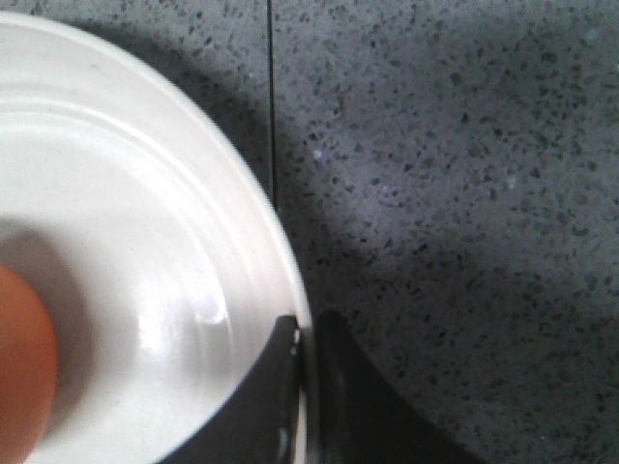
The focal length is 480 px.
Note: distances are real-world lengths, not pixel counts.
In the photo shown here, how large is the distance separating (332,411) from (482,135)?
0.091 metres

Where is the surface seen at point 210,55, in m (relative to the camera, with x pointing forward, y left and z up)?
(0.147, 0.029, 0.051)

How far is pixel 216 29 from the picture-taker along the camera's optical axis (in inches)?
5.76

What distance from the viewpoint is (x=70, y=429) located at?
14.8 cm

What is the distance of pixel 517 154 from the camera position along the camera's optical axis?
0.135m

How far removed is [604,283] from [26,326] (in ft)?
0.525

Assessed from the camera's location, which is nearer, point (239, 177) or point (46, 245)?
point (239, 177)

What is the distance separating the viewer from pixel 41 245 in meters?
0.148

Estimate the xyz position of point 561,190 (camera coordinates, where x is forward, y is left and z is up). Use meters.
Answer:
(0.133, -0.071, 0.008)

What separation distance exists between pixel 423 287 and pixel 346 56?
7.1 cm

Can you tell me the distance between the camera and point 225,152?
0.124m

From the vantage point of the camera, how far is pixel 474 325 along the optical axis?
137 millimetres

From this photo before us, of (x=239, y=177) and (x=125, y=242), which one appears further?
(x=125, y=242)

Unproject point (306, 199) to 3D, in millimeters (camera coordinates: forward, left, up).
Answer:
(143, 0, 6)

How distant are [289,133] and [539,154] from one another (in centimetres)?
7.1

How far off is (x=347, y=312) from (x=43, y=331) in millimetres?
88

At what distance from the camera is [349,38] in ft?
0.463

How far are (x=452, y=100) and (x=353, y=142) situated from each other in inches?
1.19

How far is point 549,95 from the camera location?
5.27 inches

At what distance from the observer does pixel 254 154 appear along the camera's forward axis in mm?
144
